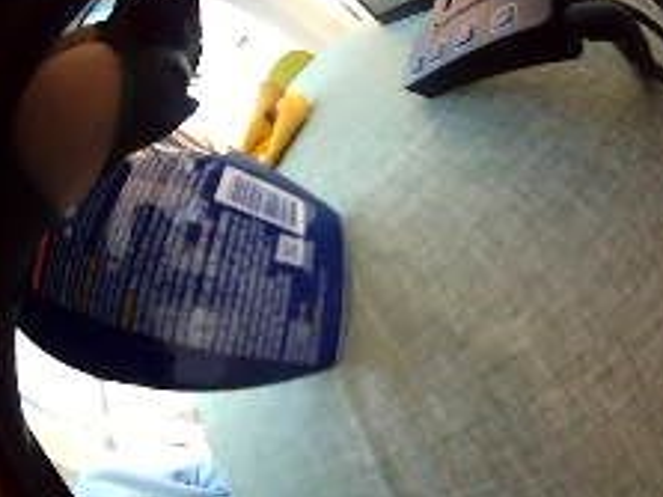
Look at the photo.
the spot at pixel x=328, y=438 distance to camera: 3.3 in
the spot at pixel x=289, y=367 depth estimate: 3.3 in
true distance the spot at pixel x=328, y=438 to the spot at pixel x=500, y=308: 3.5 in
the spot at pixel x=426, y=183 distance from lens: 3.8 in
lens-to-spot at pixel x=438, y=117 distance: 4.0 in
the spot at pixel x=438, y=248 rearward offset from the spot at pixel x=500, y=308: 1.0 in
